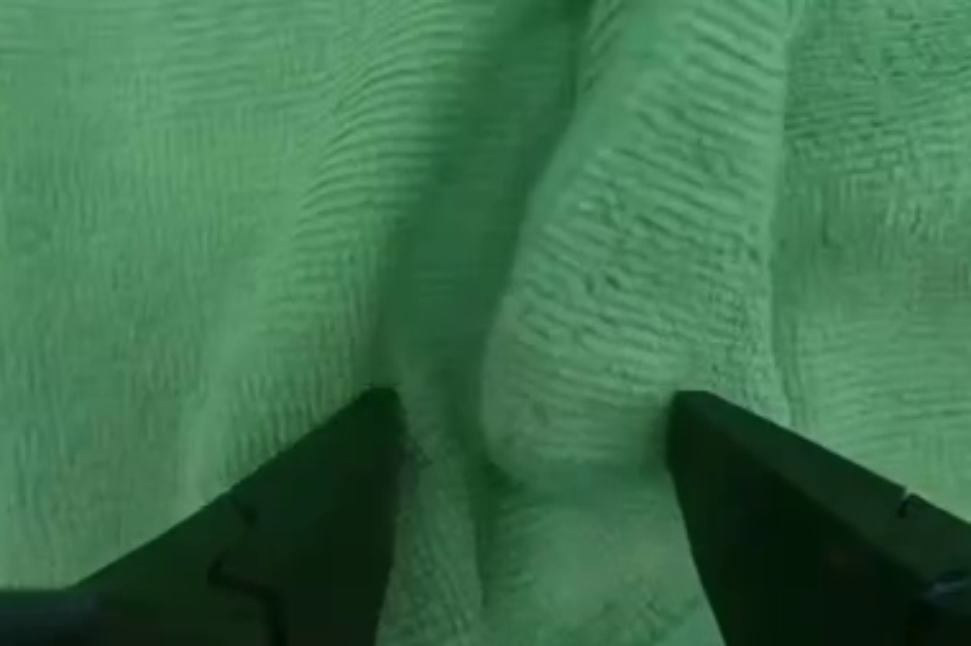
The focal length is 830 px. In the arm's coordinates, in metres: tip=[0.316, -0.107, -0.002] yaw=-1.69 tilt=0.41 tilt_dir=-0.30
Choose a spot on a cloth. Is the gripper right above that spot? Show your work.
Cloth: pixel (563, 389)
Where the gripper would land: (538, 420)
Error right in the image ≈ 0.002 m
Error up in the image ≈ 0.004 m
Image right, in the arm's axes = (cos(yaw), sin(yaw)) = (cos(-1.69), sin(-1.69)) = (-0.119, -0.993)
Image up, in the arm's axes = (-sin(yaw), cos(yaw)) = (0.993, -0.119)
Move = error right × image right + error up × image up = 0.002 × (-0.119, -0.993) + 0.004 × (0.993, -0.119) = (0.004, -0.002) m
Goal = tip + move = (0.316, -0.107) + (0.004, -0.002) = (0.320, -0.109) m
Length of the move = √(0.004² + (-0.002)²) = 0.004 m
Lined up (within 0.02 m)? 0.004 < 0.02, so yes
